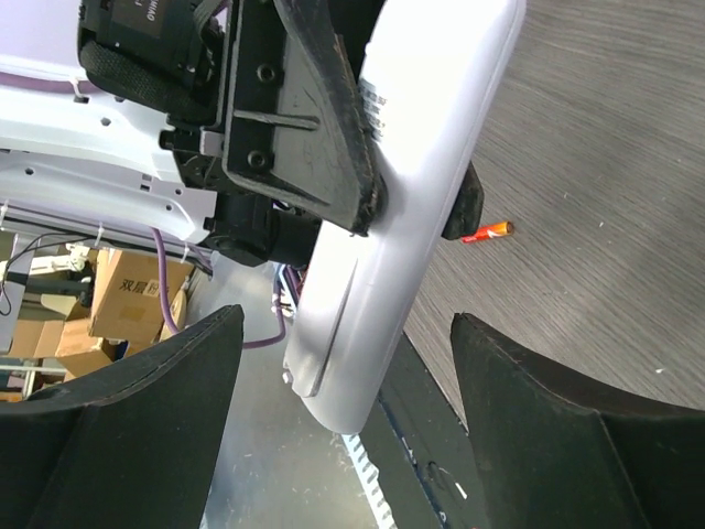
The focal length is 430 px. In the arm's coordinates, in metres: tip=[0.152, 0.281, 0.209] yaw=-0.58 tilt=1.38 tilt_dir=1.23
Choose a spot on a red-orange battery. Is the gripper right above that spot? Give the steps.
Red-orange battery: pixel (498, 230)
Spot straight below the gripper: (346, 316)
Error right in the picture ≈ -0.045 m, ignoring height (the point only appears right of the landing spot because of the viewpoint)
Error up in the picture ≈ 0.109 m
Picture right, in the arm's axes = (cos(yaw), sin(yaw)) = (cos(-0.58), sin(-0.58)) = (0.836, -0.548)
Picture up, in the arm's axes = (-sin(yaw), cos(yaw)) = (0.548, 0.836)
Move = error right × picture right + error up × picture up = -0.045 × (0.836, -0.548) + 0.109 × (0.548, 0.836) = (0.022, 0.116) m
Goal = tip + move = (0.152, 0.281) + (0.022, 0.116) = (0.174, 0.397) m
Distance to move = √(0.022² + 0.116²) = 0.118 m
Lined up (within 0.02 m)? 0.118 ≥ 0.02, so no
